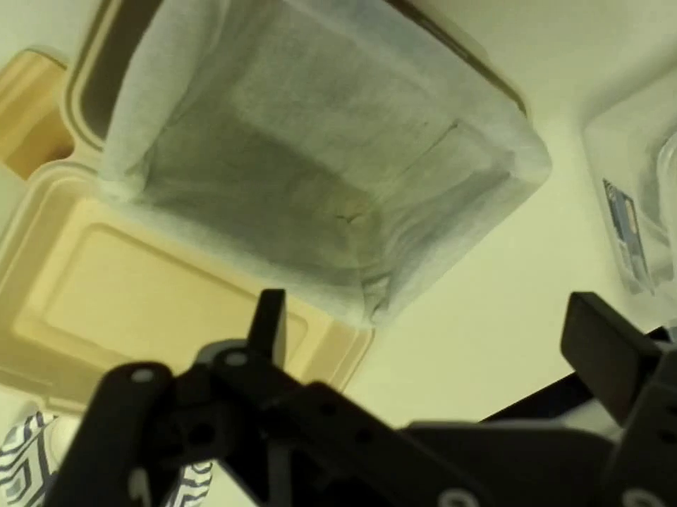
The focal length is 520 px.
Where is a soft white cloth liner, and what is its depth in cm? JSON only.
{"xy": [318, 148], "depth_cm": 33.3}
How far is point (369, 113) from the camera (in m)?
0.327
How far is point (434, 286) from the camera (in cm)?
41.0
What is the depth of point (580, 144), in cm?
37.5
